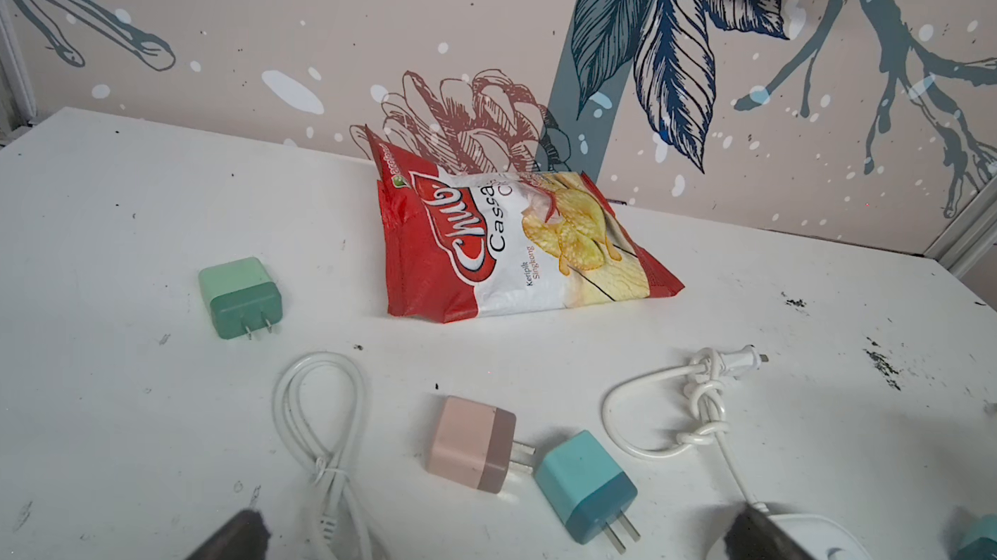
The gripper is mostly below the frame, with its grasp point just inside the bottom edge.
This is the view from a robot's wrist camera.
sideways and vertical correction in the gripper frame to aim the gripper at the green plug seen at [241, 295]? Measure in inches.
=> 6.4 in left and 2.9 in down
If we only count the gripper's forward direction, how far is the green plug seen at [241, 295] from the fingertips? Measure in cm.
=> 21.2 cm
